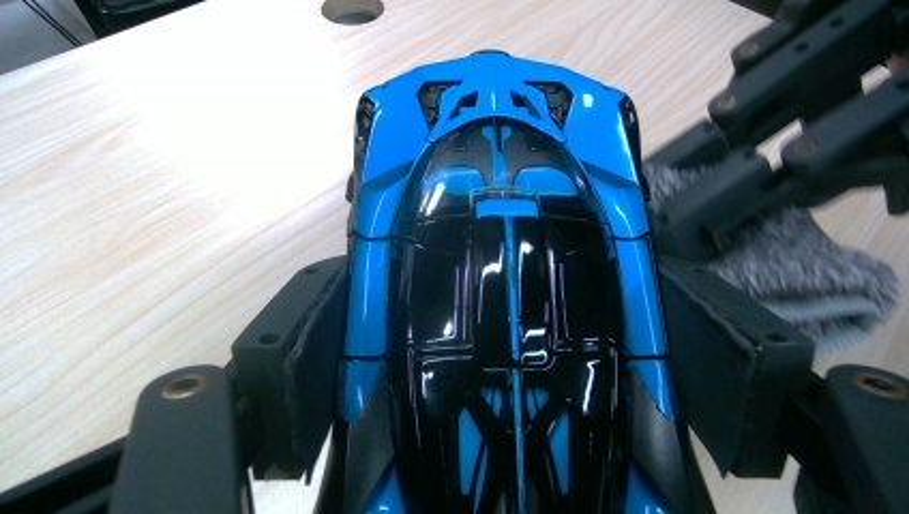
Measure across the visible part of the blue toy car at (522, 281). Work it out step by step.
Physical size: about 5.7 cm
Edge pixels: (350, 281), (654, 281)
Size in pixels = 654 - 350 = 304 px
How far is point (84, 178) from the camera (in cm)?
26.2
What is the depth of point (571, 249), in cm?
8.3
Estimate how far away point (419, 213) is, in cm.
8.7
